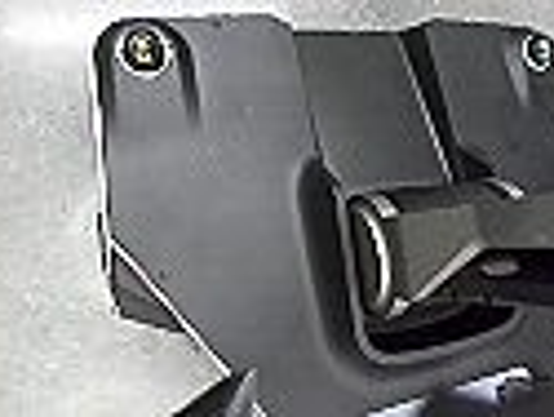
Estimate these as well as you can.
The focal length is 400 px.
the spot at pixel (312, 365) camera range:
15.7 in.
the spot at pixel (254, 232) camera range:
16.5 in.
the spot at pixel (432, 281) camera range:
13.0 in.
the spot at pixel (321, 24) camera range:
32.1 in.
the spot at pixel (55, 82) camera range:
27.8 in.
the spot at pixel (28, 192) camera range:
26.8 in.
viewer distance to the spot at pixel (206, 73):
17.9 in.
